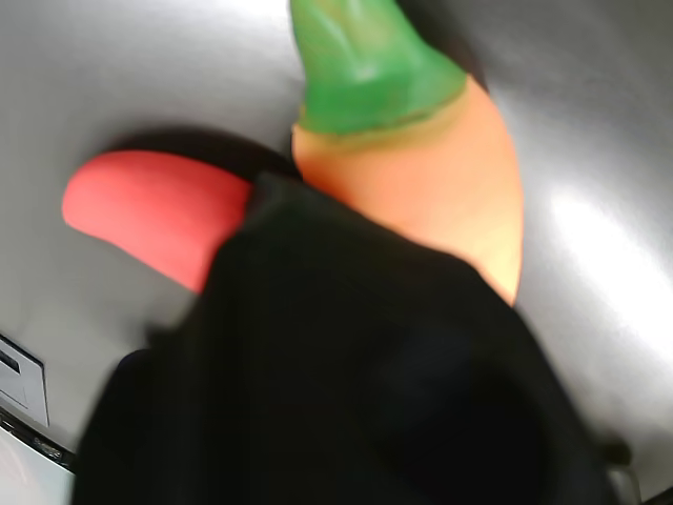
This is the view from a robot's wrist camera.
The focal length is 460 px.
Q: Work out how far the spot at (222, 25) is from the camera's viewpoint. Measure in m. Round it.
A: 0.09 metres
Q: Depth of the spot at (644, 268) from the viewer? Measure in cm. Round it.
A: 13 centimetres
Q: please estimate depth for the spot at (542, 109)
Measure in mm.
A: 98 millimetres
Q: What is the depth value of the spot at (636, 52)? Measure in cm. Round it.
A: 8 centimetres
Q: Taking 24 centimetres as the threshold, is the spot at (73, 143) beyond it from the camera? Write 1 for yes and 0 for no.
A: 0
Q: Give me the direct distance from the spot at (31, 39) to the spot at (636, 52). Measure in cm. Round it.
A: 17 centimetres
